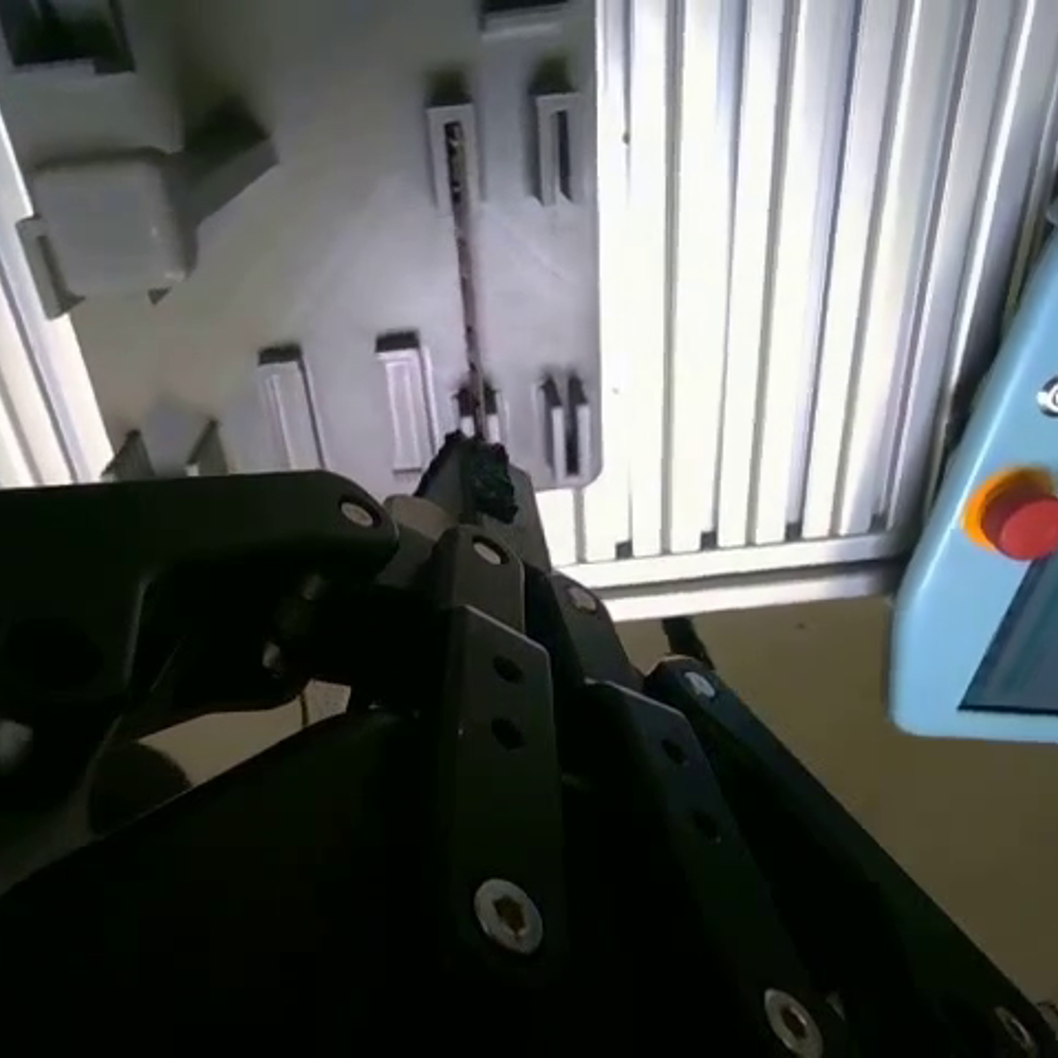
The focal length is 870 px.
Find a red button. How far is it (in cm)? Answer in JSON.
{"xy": [1026, 519], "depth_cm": 33.6}
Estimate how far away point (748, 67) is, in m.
0.308
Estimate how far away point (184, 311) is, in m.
0.338
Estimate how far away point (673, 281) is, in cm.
34.6
